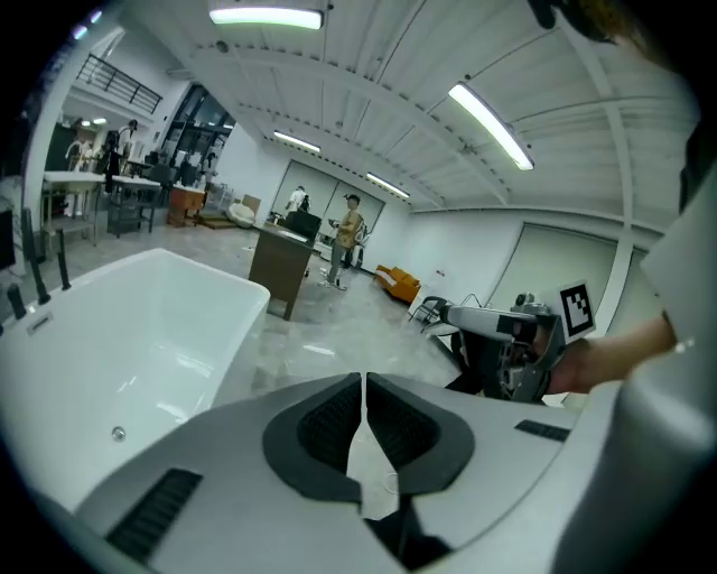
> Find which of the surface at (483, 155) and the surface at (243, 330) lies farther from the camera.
surface at (483, 155)
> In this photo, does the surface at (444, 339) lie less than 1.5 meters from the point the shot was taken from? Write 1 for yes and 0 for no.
0
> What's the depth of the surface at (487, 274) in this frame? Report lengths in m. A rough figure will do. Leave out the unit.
2.6
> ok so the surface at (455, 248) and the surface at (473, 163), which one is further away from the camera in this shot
surface at (455, 248)
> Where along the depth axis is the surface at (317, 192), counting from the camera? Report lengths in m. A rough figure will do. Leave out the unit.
4.5
